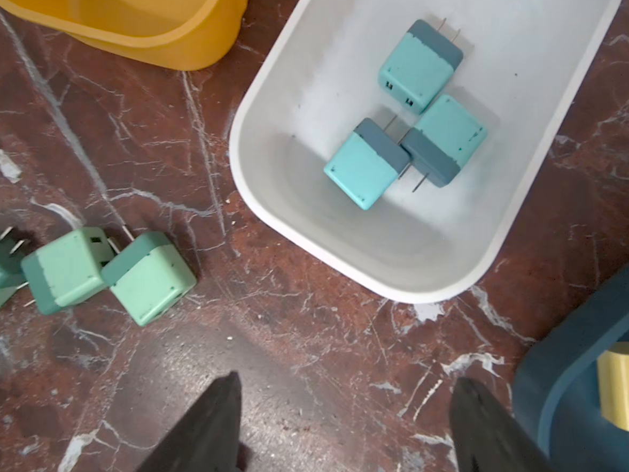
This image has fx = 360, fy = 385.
If an object at the centre and the dark blue box seen at (564,376) were listed from right to left, would the dark blue box seen at (564,376) be listed before or after the centre object?
a: before b: after
a: before

If a marble started at the white storage box seen at (586,47) and rolled straight toward the left edge of the photo, would it cross the photo's centre line?
a: yes b: no
a: yes

Imagine arms parked at each side of the frame. Which arm, left or right, would need to stretch more to reach the dark blue box seen at (564,376)?
a: right b: left
b: left

If the image were rotated a full 360 degrees, which side would the white storage box seen at (586,47) be on, left or right?
a: right b: left
a: right

